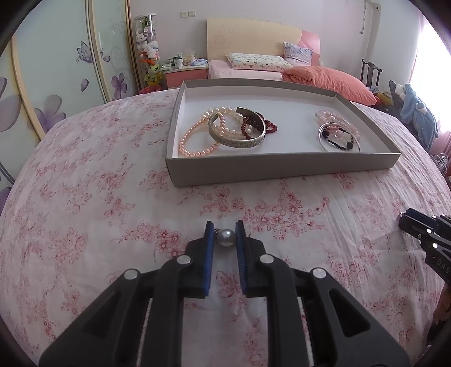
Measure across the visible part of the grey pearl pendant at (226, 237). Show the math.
Physical size ~ 1.3 cm
Endpoints: (226, 228), (226, 247)
Size in the image = 247 - 228 = 19 px
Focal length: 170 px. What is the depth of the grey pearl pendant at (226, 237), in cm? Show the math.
Distance from the camera = focal length * physical size / size in the image = 170 * 1.3 / 19 = 11.6 cm
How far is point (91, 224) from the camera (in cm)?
12.5
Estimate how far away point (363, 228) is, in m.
0.126
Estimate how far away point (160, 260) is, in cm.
11.2
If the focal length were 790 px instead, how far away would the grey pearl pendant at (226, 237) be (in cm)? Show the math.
Distance from the camera = focal length * physical size / size in the image = 790 * 1.3 / 19 = 54.1 cm
